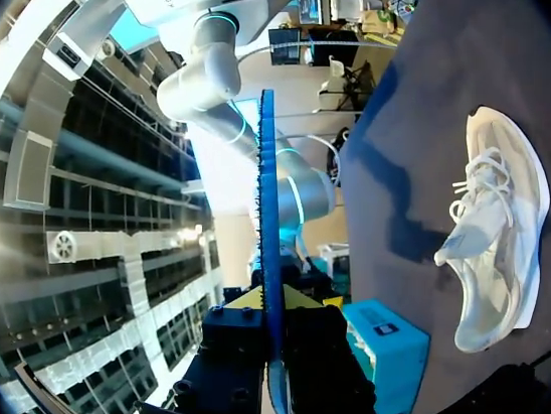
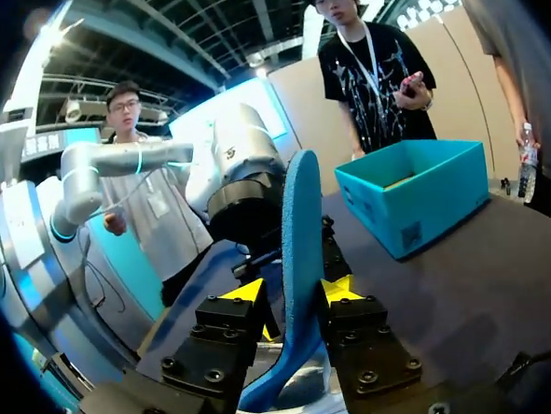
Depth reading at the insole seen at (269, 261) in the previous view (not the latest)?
I'd say 0.08 m.
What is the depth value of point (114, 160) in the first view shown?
Around 3.91 m.
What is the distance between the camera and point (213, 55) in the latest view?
I'd say 4.11 m.
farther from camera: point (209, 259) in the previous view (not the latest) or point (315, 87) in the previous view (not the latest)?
Point (209, 259) in the previous view (not the latest) is the farther one.
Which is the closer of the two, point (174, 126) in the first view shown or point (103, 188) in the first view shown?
Point (103, 188) in the first view shown is the nearer one.
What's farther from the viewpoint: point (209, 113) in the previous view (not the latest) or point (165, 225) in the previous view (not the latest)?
point (165, 225) in the previous view (not the latest)
